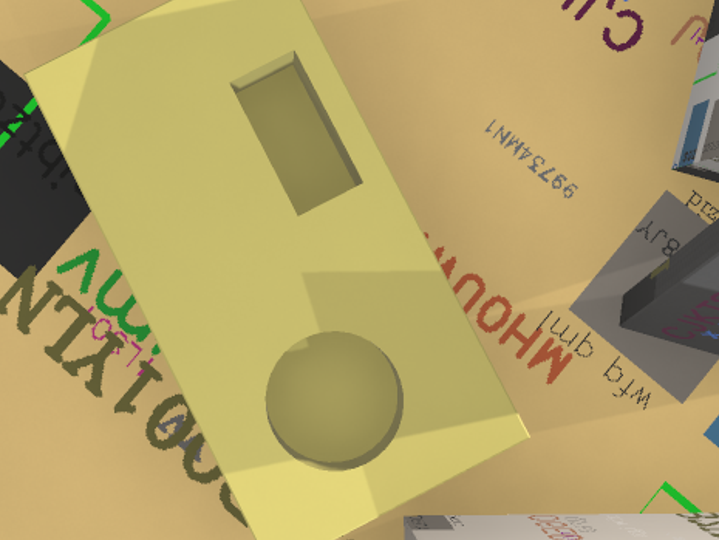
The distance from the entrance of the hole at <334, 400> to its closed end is 1.2 cm.
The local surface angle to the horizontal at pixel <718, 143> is 90°.
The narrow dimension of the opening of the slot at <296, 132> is 1.8 cm.
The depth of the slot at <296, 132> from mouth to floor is 1.8 cm.
